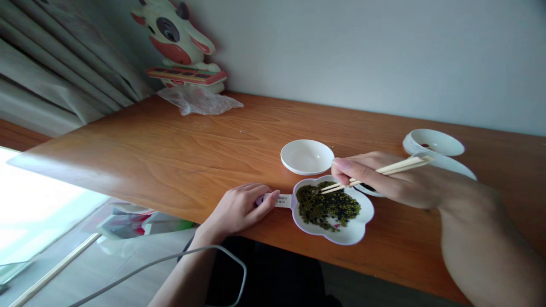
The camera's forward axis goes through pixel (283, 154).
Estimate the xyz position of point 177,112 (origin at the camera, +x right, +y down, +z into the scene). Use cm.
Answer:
(-38.6, -20.1, 48.2)

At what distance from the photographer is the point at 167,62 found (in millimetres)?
495

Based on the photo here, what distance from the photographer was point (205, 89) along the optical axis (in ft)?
1.540

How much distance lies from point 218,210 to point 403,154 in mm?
468

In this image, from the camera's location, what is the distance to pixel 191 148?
14.33 inches

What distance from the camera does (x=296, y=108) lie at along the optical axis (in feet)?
1.712

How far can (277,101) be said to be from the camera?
54.4 cm

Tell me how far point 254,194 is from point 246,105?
46.6cm

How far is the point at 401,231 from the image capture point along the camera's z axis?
244mm

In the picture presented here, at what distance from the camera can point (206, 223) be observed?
0.217 meters

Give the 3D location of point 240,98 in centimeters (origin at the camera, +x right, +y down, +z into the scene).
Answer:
(-18.0, -31.0, 55.0)

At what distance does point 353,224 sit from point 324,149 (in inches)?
7.65

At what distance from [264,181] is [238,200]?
3.81 inches

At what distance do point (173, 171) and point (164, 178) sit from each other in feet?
0.082

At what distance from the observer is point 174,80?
1.557ft

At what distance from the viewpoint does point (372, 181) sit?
13.2 centimetres

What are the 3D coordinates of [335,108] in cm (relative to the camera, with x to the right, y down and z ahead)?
(20.7, -23.9, 52.5)
